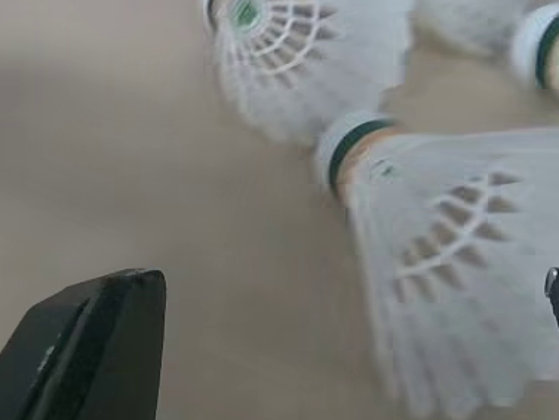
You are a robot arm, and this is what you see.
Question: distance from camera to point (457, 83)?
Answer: 19.1 cm

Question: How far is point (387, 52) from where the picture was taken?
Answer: 18.7 cm

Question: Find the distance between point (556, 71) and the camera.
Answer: 16.6 cm

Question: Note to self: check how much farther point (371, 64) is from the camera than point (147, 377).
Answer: 9.8 cm

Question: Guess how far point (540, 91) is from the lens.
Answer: 17.6 cm

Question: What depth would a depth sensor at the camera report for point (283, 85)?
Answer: 17.9 cm

